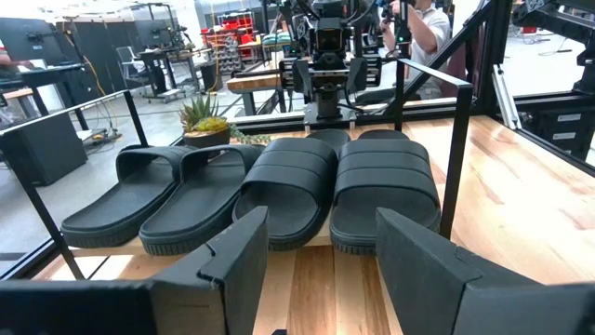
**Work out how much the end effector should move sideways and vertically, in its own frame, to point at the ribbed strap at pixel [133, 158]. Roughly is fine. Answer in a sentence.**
The in-plane displacement from the gripper axis to the ribbed strap at pixel [133, 158] amounts to 0.24 m to the left and 0.07 m down.

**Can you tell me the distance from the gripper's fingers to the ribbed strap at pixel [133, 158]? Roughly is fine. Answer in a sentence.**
The separation between the fingertips and the ribbed strap at pixel [133, 158] measures 0.39 m.

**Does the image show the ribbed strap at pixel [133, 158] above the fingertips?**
Yes.

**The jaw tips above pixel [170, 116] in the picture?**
No.

